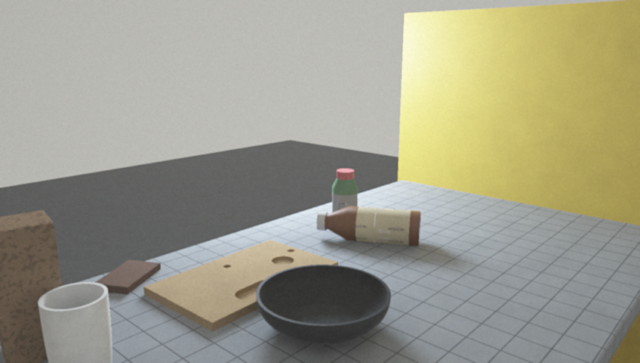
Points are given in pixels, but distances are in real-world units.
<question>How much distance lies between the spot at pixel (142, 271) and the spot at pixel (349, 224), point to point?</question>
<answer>around 31 centimetres</answer>
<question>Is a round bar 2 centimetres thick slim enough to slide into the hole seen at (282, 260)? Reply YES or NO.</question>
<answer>YES</answer>
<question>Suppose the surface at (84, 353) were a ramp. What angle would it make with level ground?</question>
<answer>around 87°</answer>
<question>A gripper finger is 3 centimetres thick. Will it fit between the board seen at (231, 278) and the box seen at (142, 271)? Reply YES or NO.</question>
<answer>NO</answer>
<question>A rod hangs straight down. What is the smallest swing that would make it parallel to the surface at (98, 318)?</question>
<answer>around 1°</answer>
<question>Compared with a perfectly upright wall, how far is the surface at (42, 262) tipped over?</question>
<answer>around 0°</answer>
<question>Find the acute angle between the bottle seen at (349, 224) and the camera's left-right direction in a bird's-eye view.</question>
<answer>around 13°</answer>
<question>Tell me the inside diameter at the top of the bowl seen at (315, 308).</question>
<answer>around 14 centimetres</answer>
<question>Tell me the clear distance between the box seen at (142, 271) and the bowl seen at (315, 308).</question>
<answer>around 18 centimetres</answer>
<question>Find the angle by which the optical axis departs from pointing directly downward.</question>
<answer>around 76°</answer>
